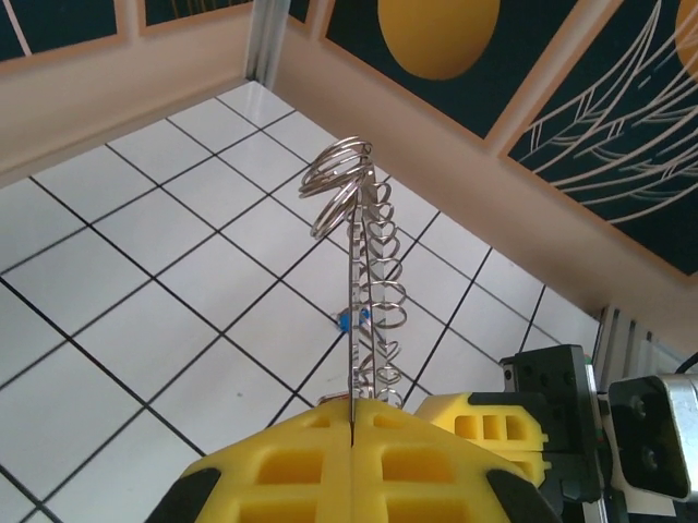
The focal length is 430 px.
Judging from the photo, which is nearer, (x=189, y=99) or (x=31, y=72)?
(x=31, y=72)

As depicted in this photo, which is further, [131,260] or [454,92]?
[454,92]

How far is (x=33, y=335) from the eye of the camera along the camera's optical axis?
400 mm

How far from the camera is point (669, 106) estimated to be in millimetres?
515

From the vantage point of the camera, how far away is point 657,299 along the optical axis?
652 mm

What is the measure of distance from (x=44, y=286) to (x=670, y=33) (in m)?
0.726

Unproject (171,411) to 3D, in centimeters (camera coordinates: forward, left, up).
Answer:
(39.8, 16.3, -13.7)

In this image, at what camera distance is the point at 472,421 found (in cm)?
19.9

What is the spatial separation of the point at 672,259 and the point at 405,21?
0.516 meters

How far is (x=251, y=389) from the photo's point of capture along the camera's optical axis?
17.10 inches

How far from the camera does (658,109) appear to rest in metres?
0.523

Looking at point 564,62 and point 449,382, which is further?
point 564,62

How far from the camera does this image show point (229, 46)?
709 millimetres

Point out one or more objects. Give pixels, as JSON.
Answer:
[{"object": "keyring", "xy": [354, 327]}]

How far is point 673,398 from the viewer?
0.499 feet

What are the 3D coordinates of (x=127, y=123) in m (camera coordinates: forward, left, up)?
(0.598, 0.307, 0.196)

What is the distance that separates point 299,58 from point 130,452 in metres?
0.655

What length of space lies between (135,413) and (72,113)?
39.2 centimetres
